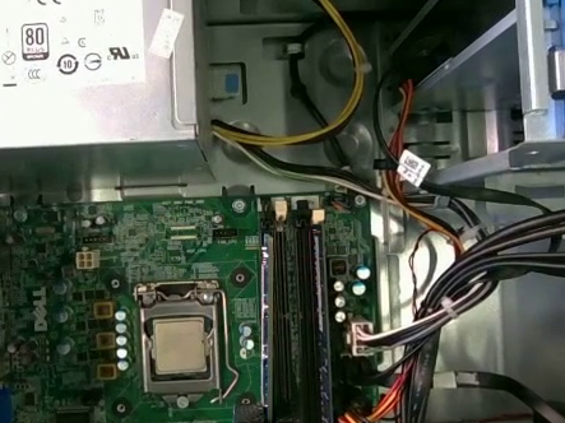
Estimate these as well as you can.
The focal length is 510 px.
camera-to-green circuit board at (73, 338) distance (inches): 11.4
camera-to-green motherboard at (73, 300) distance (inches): 11.5
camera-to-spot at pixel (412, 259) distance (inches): 12.6
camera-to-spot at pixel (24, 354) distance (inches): 11.3
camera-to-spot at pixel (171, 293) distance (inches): 11.5
